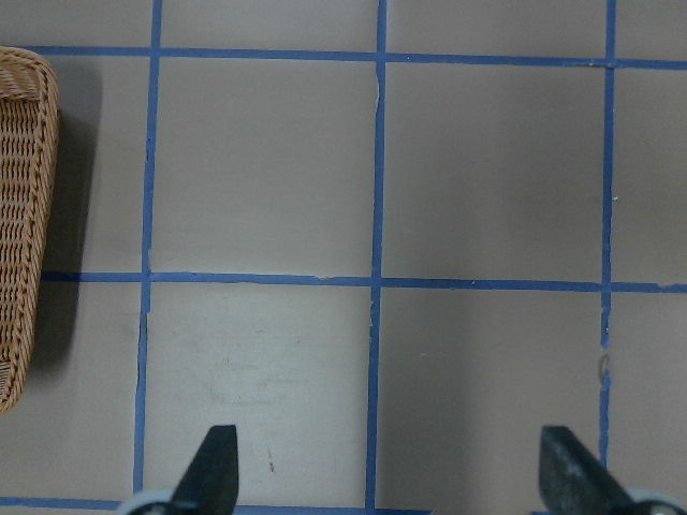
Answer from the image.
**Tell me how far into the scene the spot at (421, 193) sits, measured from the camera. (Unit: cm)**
52.5 centimeters

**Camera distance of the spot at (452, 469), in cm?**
51.5 centimeters

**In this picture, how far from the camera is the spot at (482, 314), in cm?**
52.1 centimeters

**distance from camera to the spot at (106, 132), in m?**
0.529 meters

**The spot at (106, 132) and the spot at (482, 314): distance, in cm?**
44.3 centimeters

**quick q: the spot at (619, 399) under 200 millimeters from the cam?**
no

